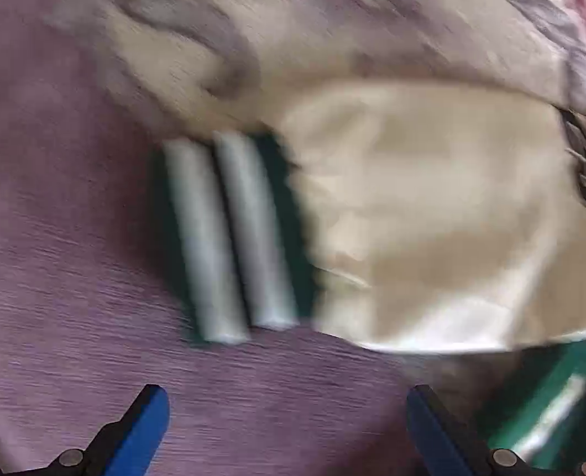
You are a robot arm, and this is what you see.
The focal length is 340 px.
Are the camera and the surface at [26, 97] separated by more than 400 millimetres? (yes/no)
no
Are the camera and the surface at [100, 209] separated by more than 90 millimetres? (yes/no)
yes
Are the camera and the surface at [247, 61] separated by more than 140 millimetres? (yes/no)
yes
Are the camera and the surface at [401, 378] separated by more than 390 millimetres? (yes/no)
no
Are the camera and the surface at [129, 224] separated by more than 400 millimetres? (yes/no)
no
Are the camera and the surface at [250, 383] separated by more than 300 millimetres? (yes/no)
no
